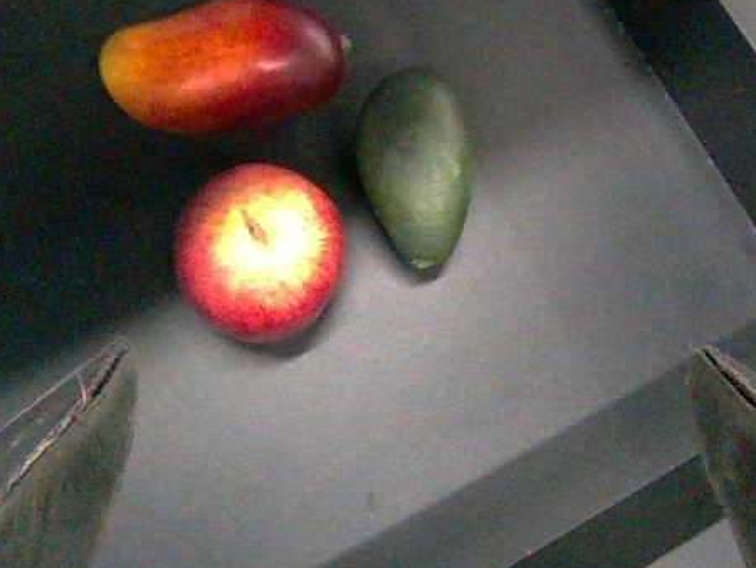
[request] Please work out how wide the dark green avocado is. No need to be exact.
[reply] 55 mm.
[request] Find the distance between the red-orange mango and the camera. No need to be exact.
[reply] 320 mm.
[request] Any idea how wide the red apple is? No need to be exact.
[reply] 71 mm.
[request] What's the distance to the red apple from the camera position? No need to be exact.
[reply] 273 mm.
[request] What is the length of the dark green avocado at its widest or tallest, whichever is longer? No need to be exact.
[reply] 102 mm.
